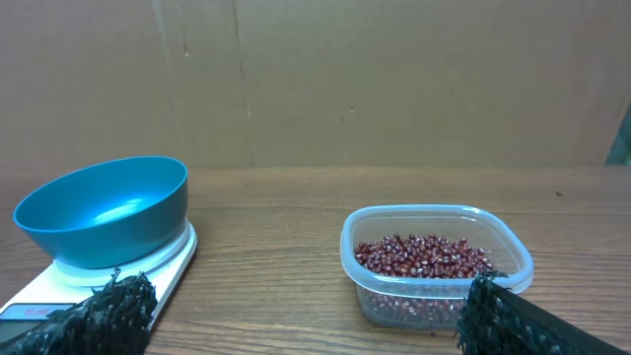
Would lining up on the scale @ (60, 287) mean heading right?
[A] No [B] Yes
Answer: A
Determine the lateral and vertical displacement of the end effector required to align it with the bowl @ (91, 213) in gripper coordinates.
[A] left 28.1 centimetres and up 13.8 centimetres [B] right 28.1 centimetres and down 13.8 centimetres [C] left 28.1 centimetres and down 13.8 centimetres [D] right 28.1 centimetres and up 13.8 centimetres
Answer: C
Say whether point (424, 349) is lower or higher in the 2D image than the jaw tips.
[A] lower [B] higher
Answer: A
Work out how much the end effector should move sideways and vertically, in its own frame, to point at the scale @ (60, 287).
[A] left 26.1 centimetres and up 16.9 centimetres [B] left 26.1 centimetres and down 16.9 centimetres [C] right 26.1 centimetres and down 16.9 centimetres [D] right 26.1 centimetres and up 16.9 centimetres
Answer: B
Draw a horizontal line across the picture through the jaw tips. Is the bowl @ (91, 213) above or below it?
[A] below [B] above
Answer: B
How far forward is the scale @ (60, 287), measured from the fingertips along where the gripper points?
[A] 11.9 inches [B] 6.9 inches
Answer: B
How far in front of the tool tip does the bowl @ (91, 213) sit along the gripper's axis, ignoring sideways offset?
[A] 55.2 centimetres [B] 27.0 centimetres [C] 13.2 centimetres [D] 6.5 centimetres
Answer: B
